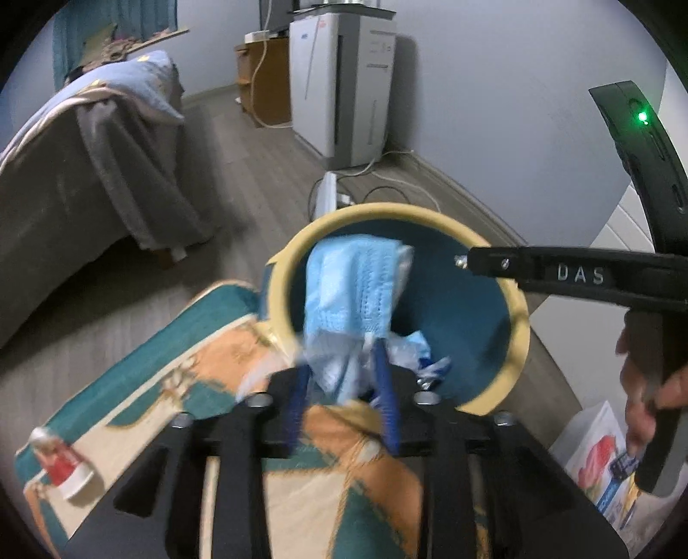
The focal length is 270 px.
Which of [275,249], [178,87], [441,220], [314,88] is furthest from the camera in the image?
[178,87]

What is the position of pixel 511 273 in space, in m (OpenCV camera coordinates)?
(0.090, -0.006, 0.123)

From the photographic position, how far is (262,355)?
215mm

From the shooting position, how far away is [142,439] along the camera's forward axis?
155mm

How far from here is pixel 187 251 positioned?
0.61 meters

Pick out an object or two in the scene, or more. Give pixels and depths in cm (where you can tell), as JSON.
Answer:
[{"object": "light blue face mask", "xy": [357, 293]}, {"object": "printed box", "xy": [598, 456]}, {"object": "white appliance", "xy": [340, 81], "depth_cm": 62.1}, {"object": "rug", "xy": [206, 345], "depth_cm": 21.3}]

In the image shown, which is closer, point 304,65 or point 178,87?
point 304,65

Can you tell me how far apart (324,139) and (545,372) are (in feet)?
3.04

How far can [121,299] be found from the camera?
50.1 centimetres

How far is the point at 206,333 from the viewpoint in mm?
220

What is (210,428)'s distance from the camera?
6.7 centimetres

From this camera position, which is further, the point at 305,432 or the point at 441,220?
the point at 441,220

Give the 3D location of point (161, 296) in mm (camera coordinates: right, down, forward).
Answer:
(-433, 28, 520)

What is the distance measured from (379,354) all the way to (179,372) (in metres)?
0.19

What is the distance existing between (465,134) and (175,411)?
0.85m

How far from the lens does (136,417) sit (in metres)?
0.16

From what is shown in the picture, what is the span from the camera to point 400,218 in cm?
31.3

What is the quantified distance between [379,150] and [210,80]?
2389 mm
